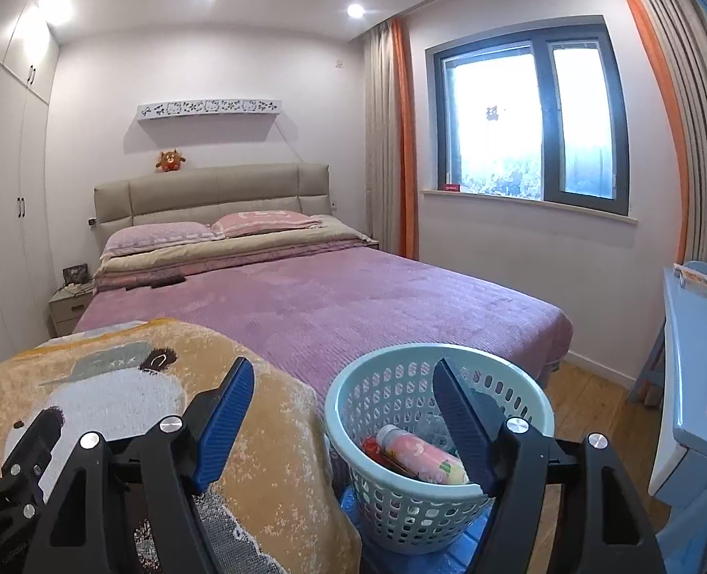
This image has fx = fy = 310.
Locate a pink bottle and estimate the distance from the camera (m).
(421, 455), 0.35 m
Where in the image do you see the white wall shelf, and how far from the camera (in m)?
(207, 109), 1.84 m
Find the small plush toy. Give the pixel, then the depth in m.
(169, 160), 1.80 m
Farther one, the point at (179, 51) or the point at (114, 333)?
the point at (179, 51)
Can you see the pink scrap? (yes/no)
no
